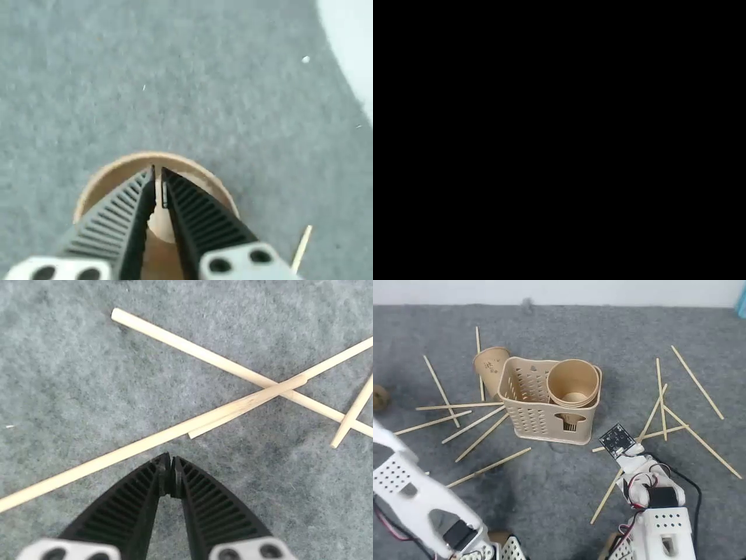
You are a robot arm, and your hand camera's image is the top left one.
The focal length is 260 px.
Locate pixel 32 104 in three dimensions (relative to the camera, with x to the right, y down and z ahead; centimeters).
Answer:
(-12.1, -2.9, 20.8)

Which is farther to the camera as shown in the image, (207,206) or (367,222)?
(367,222)

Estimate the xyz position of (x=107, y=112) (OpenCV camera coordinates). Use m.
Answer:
(-0.066, -0.024, 0.222)

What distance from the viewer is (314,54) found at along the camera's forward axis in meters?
0.297

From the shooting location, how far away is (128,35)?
244 millimetres

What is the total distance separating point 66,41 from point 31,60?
0.109 ft

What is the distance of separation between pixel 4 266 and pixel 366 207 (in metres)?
0.329

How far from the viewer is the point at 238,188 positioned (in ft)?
0.763

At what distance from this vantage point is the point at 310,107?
0.281m

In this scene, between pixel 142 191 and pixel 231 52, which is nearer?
pixel 142 191

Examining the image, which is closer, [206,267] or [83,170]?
[206,267]

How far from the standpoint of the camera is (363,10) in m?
0.271

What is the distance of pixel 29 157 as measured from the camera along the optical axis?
19.7 cm

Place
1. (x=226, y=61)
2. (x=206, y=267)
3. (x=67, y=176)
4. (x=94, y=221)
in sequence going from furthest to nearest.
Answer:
(x=226, y=61) → (x=67, y=176) → (x=94, y=221) → (x=206, y=267)

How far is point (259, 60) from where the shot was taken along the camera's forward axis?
0.271m

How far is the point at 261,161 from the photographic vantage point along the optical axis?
0.247 metres

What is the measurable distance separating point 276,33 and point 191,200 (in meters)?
0.250

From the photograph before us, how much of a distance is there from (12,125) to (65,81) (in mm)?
53

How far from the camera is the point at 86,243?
83 millimetres

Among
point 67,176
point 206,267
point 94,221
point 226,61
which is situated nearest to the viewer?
point 206,267

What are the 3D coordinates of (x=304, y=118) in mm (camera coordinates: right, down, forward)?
(123, -23, 275)

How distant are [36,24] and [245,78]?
19.6cm

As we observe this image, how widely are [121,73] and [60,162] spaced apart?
0.295 ft
